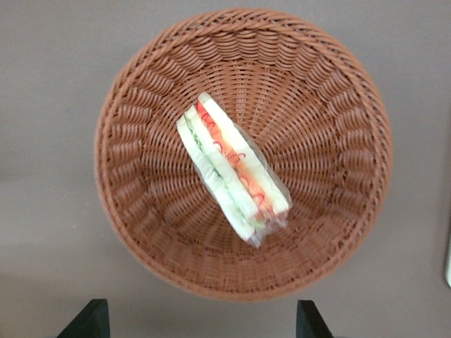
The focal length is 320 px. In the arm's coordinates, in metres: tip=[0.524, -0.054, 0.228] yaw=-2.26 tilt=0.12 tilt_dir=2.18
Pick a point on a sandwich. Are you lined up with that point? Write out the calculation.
Sandwich: at (230, 169)
Where the gripper would land: (223, 192)
Gap right in the image ~ 0.010 m
Gap up in the image ~ 0.047 m
Image right, in the arm's axes = (cos(yaw), sin(yaw)) = (cos(-2.26), sin(-2.26)) = (-0.636, -0.772)
Image up, in the arm's axes = (-sin(yaw), cos(yaw)) = (0.772, -0.636)
Move = gap right * image right + gap up * image up = 0.010 * (-0.636, -0.772) + 0.047 * (0.772, -0.636) = (0.030, -0.038) m
New position = tip + move = (0.524, -0.054) + (0.030, -0.038) = (0.554, -0.092) m
Distance to move = sqrt(0.030**2 + (-0.038)**2) = 0.048 m
Lined up (within 0.02 m)? 0.048 >= 0.02, so no
